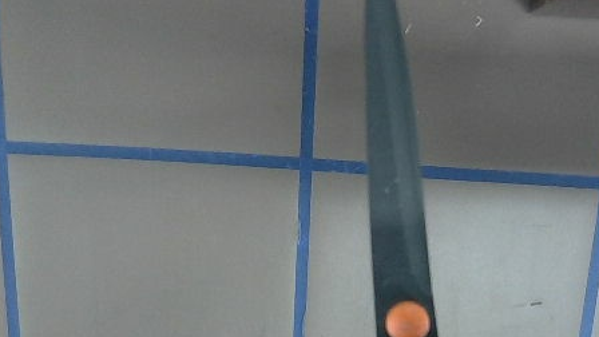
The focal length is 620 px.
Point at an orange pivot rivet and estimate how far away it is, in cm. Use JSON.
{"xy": [408, 318], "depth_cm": 14.8}
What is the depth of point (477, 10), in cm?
46.1
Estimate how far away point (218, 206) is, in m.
0.49
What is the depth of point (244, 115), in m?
0.48
